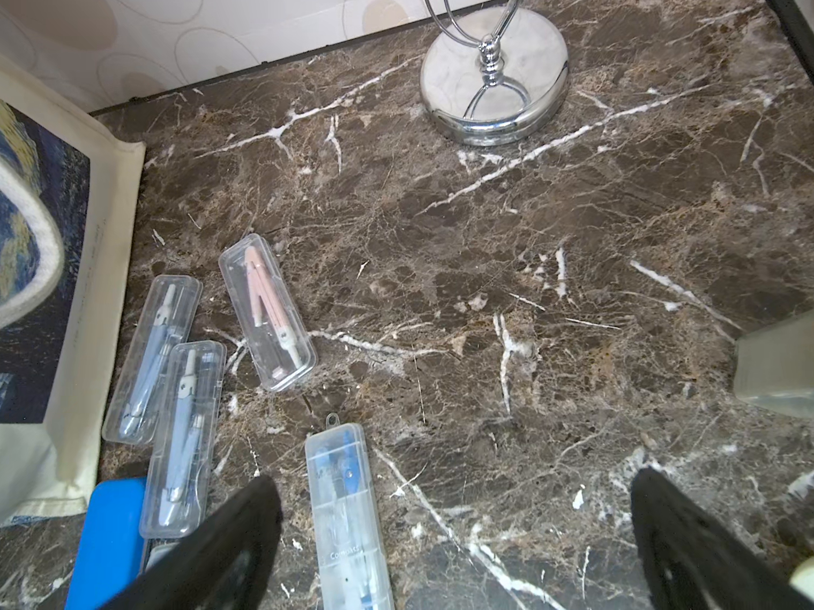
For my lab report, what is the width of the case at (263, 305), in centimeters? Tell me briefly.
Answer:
The span of the case at (263, 305) from edge to edge is 5.0 cm.
